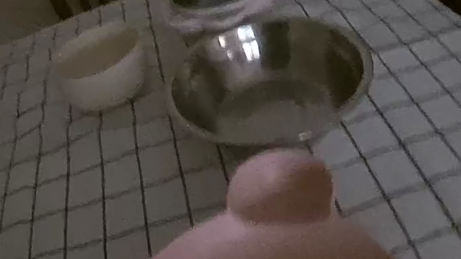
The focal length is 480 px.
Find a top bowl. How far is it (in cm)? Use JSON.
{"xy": [277, 80], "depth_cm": 48.4}
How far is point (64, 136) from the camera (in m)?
0.506
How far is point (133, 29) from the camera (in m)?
0.524
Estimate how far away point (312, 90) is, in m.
0.467
